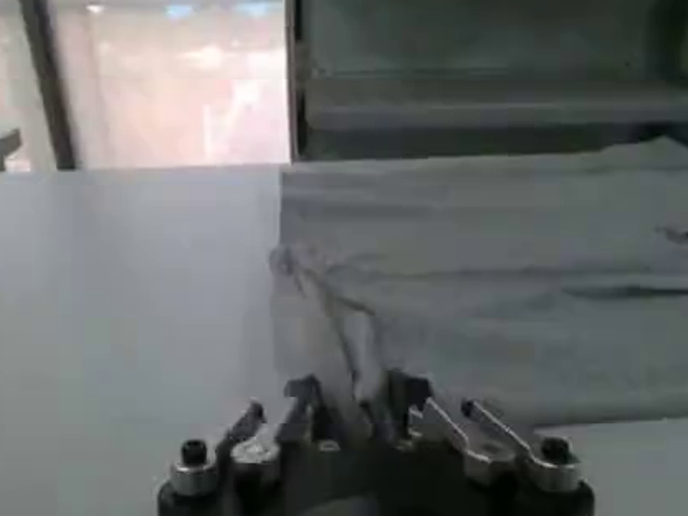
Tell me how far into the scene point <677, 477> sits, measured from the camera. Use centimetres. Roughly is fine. About 19 cm.
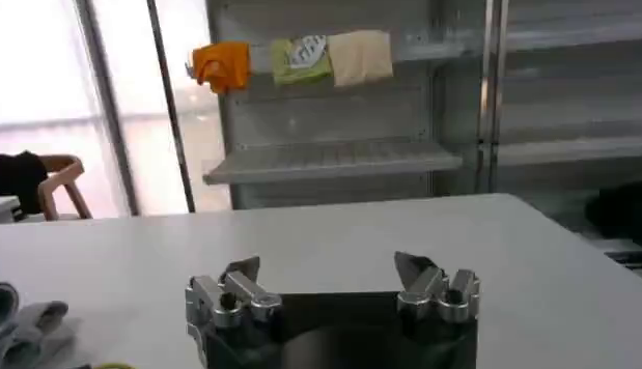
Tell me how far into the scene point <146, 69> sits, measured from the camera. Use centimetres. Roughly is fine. About 172 cm.
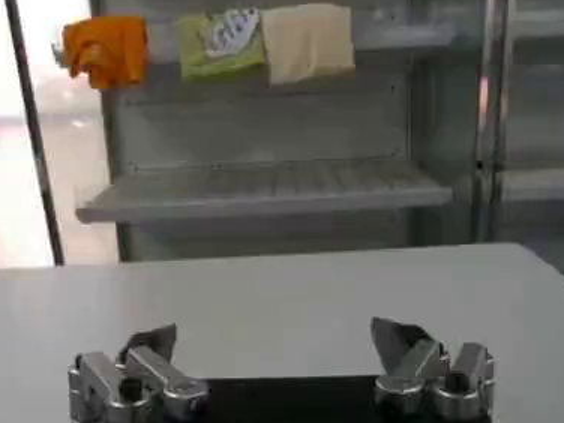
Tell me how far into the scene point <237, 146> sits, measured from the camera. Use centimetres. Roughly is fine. About 152 cm.
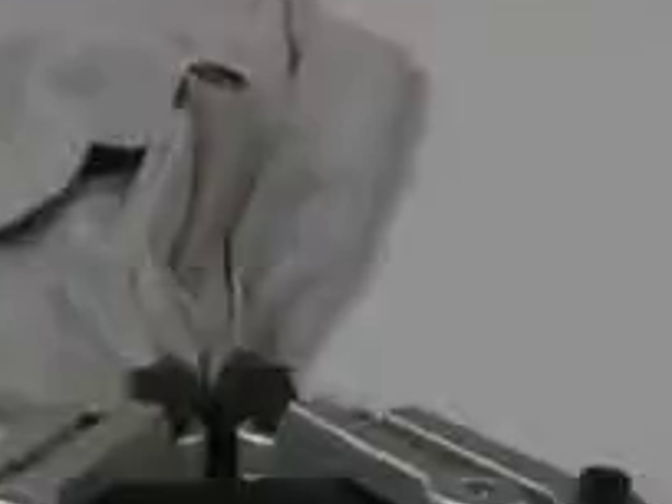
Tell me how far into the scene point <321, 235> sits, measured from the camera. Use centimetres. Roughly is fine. About 28 cm.
